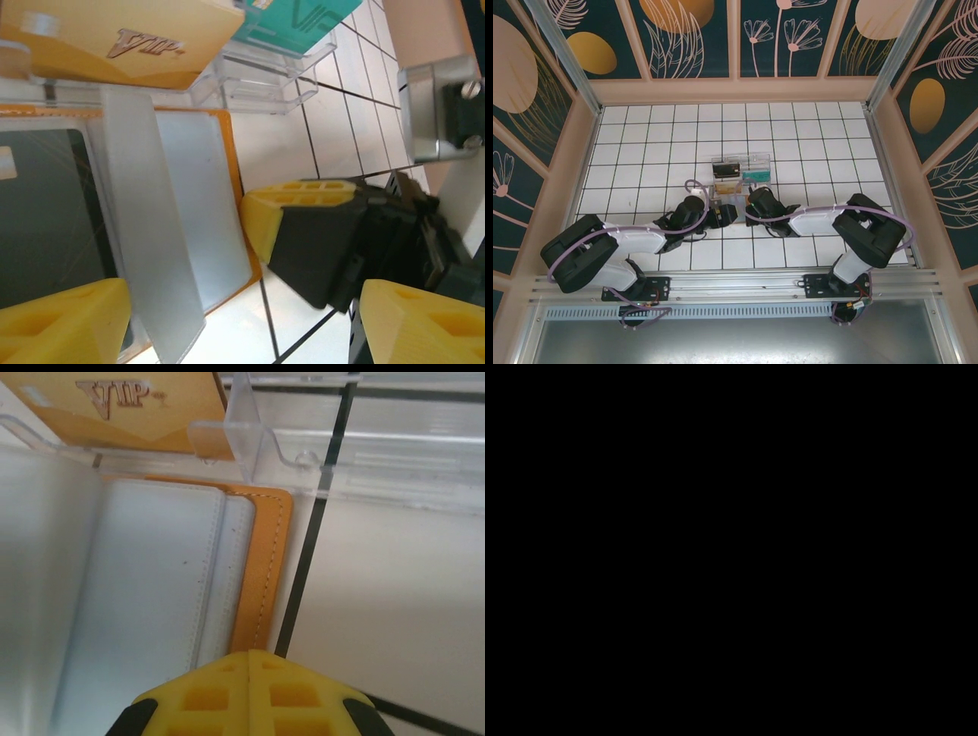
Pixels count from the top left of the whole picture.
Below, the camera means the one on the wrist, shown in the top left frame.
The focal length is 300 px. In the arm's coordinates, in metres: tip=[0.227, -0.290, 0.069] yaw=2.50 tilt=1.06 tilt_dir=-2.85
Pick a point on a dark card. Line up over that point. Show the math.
Dark card: at (44, 219)
Going straight down, the gripper lands at: (177, 290)
Offset right in the image ≈ -0.046 m
Offset up in the image ≈ 0.024 m
Image right, in the arm's axes = (cos(yaw), sin(yaw)) = (cos(2.50), sin(2.50)) = (-0.801, 0.598)
Image up, in the arm's axes = (-sin(yaw), cos(yaw)) = (-0.598, -0.801)
Move = offset right × image right + offset up × image up = -0.046 × (-0.801, 0.598) + 0.024 × (-0.598, -0.801) = (0.022, -0.047) m
Target = tip + move = (0.227, -0.290) + (0.022, -0.047) = (0.249, -0.337) m
Distance to move = √(0.022² + (-0.047)²) = 0.052 m
Lined up before moving (within 0.02 m)? 0.052 ≥ 0.02, so no
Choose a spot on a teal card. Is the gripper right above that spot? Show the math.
Teal card: at (303, 19)
Going straight down, the gripper lands at: (177, 290)
Offset right in the image ≈ 0.052 m
Offset up in the image ≈ 0.153 m
Image right, in the arm's axes = (cos(yaw), sin(yaw)) = (cos(2.50), sin(2.50)) = (-0.801, 0.598)
Image up, in the arm's axes = (-sin(yaw), cos(yaw)) = (-0.598, -0.801)
Move = offset right × image right + offset up × image up = 0.052 × (-0.801, 0.598) + 0.153 × (-0.598, -0.801) = (-0.133, -0.091) m
Target = tip + move = (0.227, -0.290) + (-0.133, -0.091) = (0.094, -0.381) m
Distance to move = √((-0.133)² + (-0.091)²) = 0.161 m
Lined up (within 0.02 m)? 0.161 ≥ 0.02, so no
